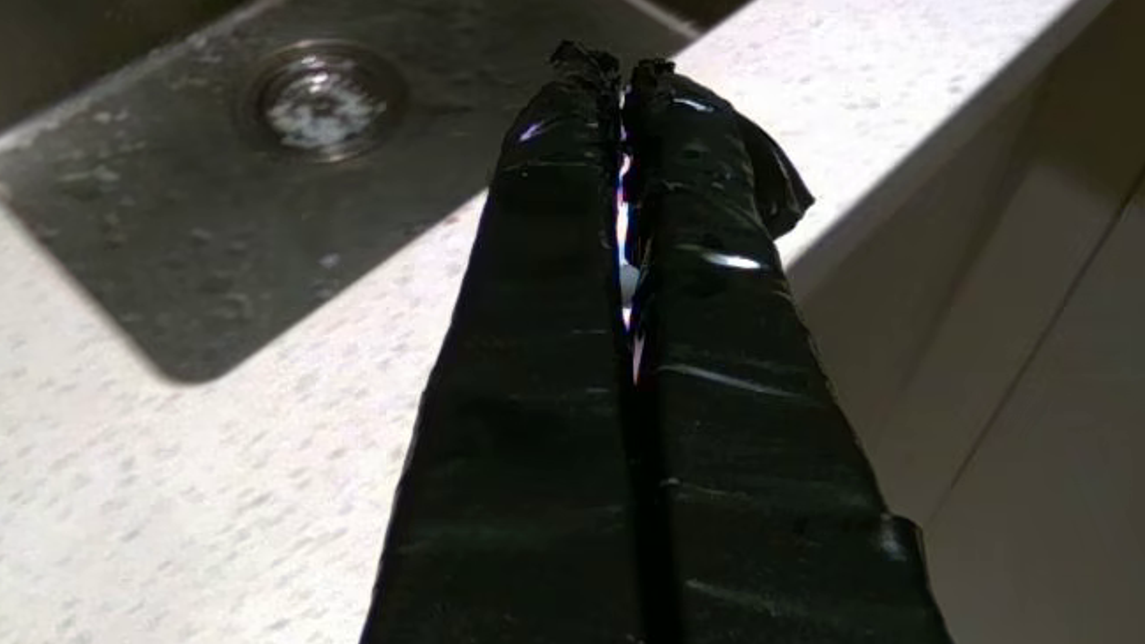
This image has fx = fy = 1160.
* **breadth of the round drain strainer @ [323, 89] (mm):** 104
